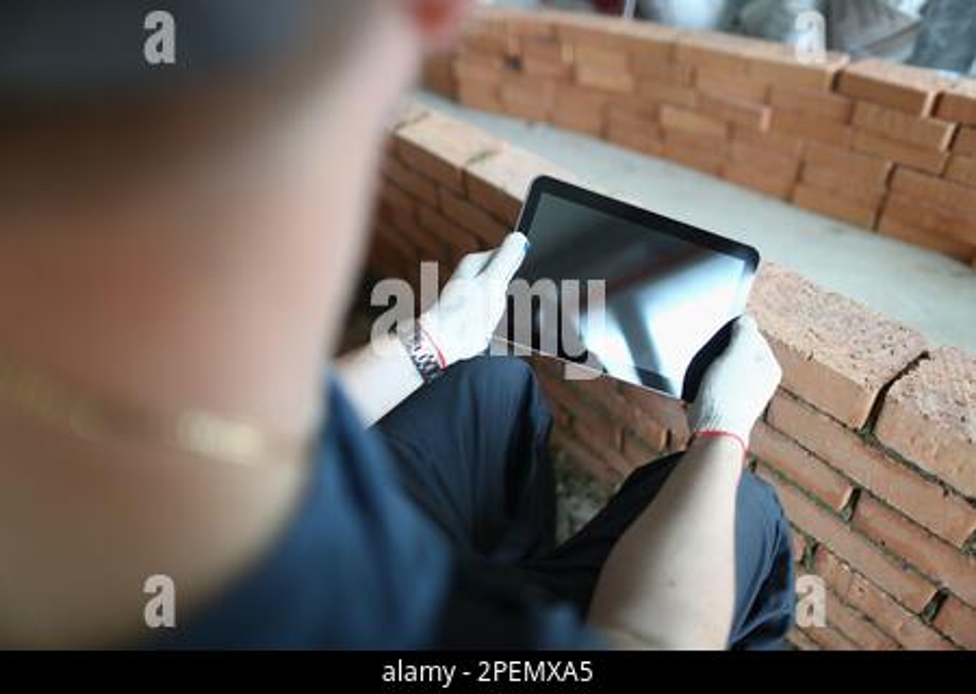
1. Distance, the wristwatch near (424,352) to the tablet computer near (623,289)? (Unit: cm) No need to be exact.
The actual distance between the wristwatch near (424,352) and the tablet computer near (623,289) is close to 22 cm.
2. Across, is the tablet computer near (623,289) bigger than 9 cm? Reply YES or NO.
YES.
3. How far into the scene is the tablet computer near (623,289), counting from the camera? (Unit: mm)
The depth of the tablet computer near (623,289) is 1062 mm.
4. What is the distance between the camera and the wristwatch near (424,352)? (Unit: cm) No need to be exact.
In this image, the depth of the wristwatch near (424,352) is roughly 108 cm.
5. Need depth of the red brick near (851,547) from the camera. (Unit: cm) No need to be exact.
The estimated depth of the red brick near (851,547) from the camera is 110 cm.
